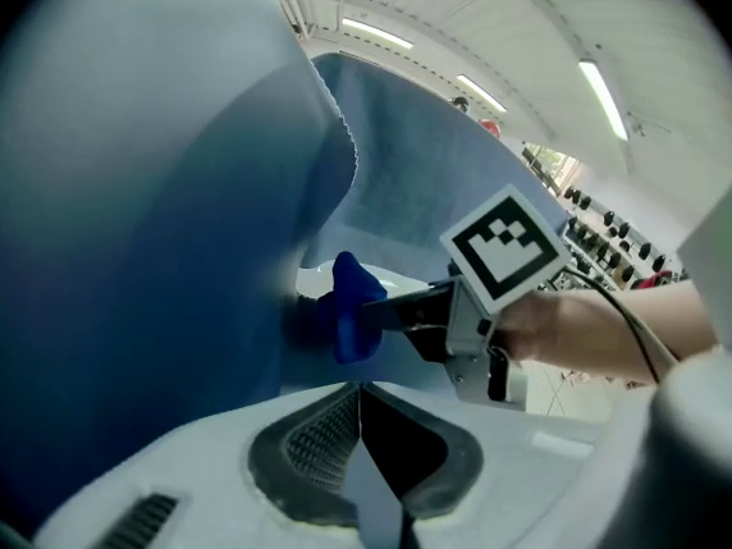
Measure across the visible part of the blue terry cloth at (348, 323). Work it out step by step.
Actual size ≈ 12.3 cm
Edge pixels: (344, 362), (357, 261)
Size in pixels = √((357 − 344)² + (362 − 261)²) = 102 px
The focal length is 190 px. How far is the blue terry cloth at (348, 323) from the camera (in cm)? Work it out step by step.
Depth = focal length × actual size ÷ size in pixels = 190 × 12.3 ÷ 102 = 22.9 cm
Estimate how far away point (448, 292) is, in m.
0.140
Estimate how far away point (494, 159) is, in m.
0.237
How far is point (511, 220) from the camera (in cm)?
10.4
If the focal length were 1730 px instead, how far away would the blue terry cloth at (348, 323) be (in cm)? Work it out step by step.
Depth = focal length × actual size ÷ size in pixels = 1730 × 12.3 ÷ 102 = 208.6 cm
